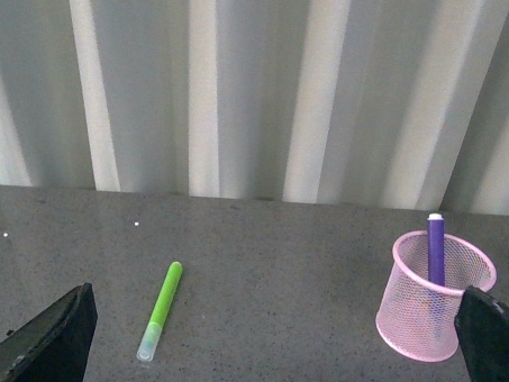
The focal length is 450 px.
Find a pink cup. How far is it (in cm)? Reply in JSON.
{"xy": [428, 296], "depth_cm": 39.0}
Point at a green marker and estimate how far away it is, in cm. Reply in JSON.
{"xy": [161, 310], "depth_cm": 46.5}
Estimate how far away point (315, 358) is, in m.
0.43
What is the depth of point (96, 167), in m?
0.68
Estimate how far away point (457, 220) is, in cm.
66.5
